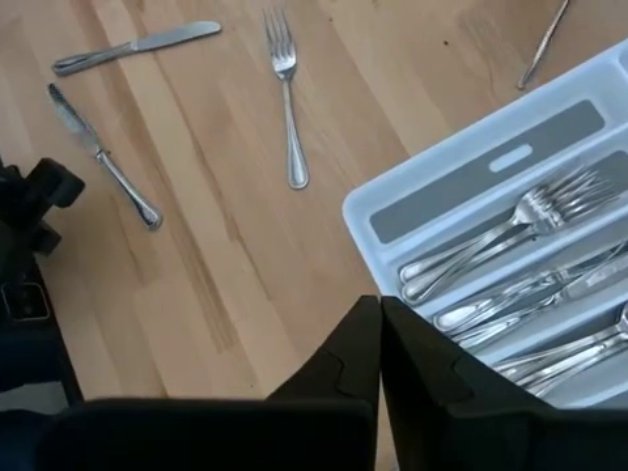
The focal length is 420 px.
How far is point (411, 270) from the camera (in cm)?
39.0
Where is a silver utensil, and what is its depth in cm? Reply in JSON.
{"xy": [77, 124], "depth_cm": 48.5}
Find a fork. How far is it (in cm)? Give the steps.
Location: (575, 194)
Endpoints: (404, 283), (603, 178)
Apparent size = √((603 − 404)² + (283 − 178)²) = 225 px
Real size ≈ 19.3 cm
Depth = focal length × real size / apparent size = 420 × 19.3 / 225 = 36.0 cm
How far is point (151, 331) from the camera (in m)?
0.441
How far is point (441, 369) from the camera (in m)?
0.067
